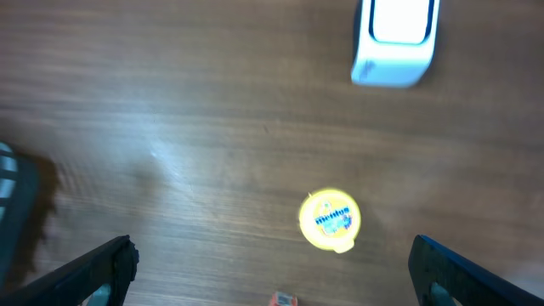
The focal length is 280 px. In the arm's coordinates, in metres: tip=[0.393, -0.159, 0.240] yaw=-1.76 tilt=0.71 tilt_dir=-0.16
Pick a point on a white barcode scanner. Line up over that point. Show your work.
White barcode scanner: at (395, 22)
Spot straight below the gripper: (275, 233)
Gap right in the picture ≈ 0.141 m
Gap up in the picture ≈ 0.245 m
Picture right, in the arm's axes = (cos(yaw), sin(yaw)) = (cos(-1.76), sin(-1.76)) = (-0.188, -0.982)
Picture up, in the arm's axes = (-sin(yaw), cos(yaw)) = (0.982, -0.188)
Move = gap right × picture right + gap up × picture up = 0.141 × (-0.188, -0.982) + 0.245 × (0.982, -0.188) = (0.214, -0.185) m
Target = tip + move = (0.393, -0.159) + (0.214, -0.185) = (0.607, -0.344) m
Distance to move = √(0.214² + (-0.185)²) = 0.283 m
Already lined up (within 0.02 m)? 0.283 ≥ 0.02, so no
